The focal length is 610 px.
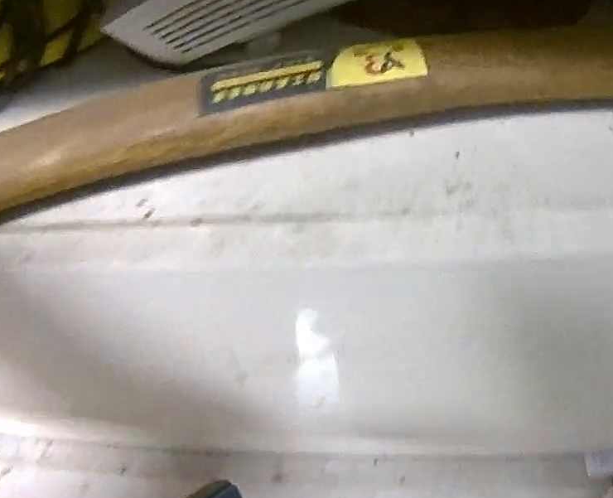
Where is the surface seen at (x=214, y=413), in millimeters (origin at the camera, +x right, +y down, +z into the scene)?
(-39, 65, 243)

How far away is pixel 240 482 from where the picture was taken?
313 millimetres

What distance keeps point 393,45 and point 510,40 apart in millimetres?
35

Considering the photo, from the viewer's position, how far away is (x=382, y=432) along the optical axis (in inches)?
9.34

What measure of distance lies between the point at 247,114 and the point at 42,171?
0.065 metres

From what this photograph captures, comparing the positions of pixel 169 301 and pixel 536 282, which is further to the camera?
pixel 169 301

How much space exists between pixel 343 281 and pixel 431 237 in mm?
26

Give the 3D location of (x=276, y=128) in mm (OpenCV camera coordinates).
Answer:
(-9, -33, 170)

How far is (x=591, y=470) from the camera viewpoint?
0.280 meters

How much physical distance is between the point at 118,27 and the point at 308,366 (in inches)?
5.43

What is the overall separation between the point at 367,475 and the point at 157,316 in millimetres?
168

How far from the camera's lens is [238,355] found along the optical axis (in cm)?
20.1

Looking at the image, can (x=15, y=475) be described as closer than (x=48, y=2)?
No

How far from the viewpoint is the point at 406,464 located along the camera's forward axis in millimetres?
301

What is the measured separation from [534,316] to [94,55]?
197mm

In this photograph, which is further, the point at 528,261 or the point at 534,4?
the point at 534,4

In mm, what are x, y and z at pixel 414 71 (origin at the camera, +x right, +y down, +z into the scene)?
(28, -50, 165)

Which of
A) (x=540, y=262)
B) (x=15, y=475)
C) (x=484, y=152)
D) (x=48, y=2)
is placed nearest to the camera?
(x=540, y=262)

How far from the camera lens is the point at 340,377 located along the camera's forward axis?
0.667 feet

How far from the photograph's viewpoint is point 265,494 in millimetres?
306

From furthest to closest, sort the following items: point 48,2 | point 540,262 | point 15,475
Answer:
point 15,475
point 48,2
point 540,262

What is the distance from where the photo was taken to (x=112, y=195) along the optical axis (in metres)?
0.184

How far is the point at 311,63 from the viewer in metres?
0.168
